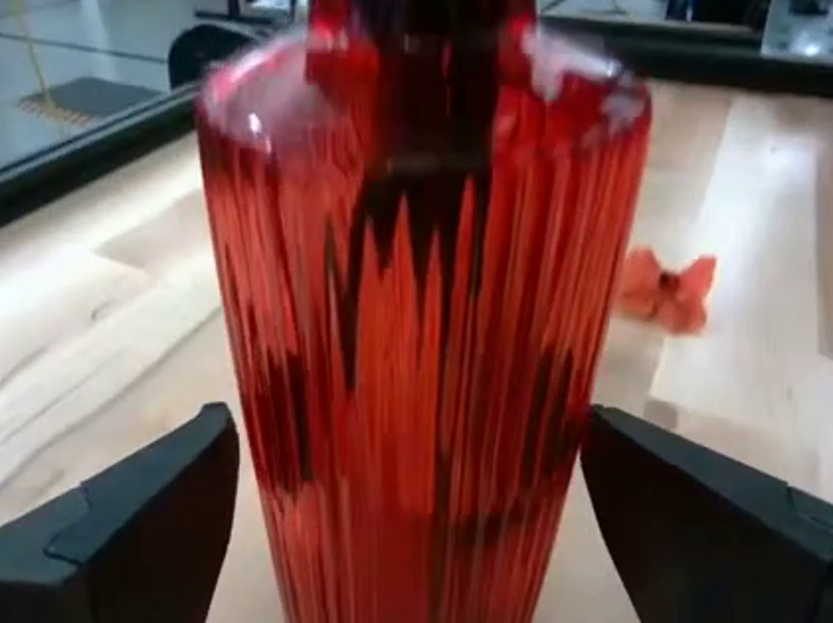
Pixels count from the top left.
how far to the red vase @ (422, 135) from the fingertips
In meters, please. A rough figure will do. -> 0.06 meters
